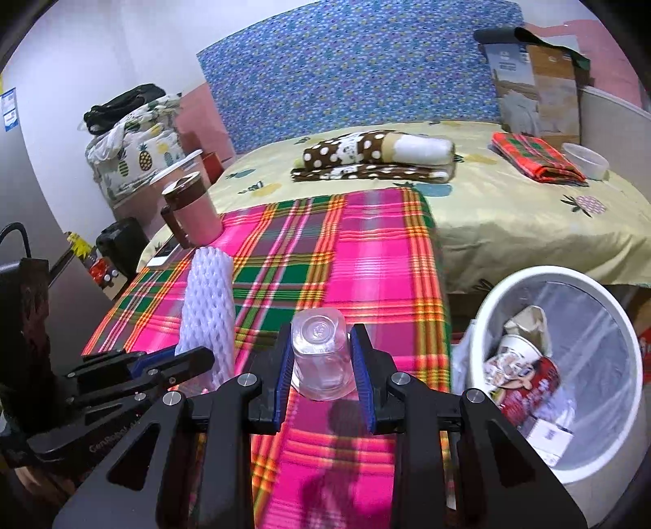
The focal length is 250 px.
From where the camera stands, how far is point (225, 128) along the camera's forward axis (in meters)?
1.36

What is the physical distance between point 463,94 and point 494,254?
1.07m

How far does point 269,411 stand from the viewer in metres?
0.07

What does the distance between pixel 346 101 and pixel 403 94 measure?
0.31m

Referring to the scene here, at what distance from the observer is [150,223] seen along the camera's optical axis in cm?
107.7

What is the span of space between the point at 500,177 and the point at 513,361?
1.858ft

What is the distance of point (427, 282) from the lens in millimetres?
256

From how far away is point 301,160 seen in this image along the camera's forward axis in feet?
2.45

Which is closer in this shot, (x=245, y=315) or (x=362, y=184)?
(x=245, y=315)

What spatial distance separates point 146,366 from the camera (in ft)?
0.44

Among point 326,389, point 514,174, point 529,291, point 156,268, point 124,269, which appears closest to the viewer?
point 326,389

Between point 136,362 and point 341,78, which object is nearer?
point 136,362

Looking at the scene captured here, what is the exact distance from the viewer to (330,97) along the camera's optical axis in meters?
1.12

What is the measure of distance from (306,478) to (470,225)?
0.50m

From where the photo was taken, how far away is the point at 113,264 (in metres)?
0.98

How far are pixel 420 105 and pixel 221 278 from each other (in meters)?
1.35

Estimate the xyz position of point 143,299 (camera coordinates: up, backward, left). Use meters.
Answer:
(-0.054, -0.381, 0.320)

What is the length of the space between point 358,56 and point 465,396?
1.43m

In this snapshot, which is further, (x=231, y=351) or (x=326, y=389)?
(x=231, y=351)

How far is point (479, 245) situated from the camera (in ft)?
1.45

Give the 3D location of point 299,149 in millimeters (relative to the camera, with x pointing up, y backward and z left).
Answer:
(578, -1111, 87)

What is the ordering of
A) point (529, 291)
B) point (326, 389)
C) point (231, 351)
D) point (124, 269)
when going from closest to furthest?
point (326, 389)
point (231, 351)
point (529, 291)
point (124, 269)

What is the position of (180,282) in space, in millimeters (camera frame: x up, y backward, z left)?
(-21, -389, 238)
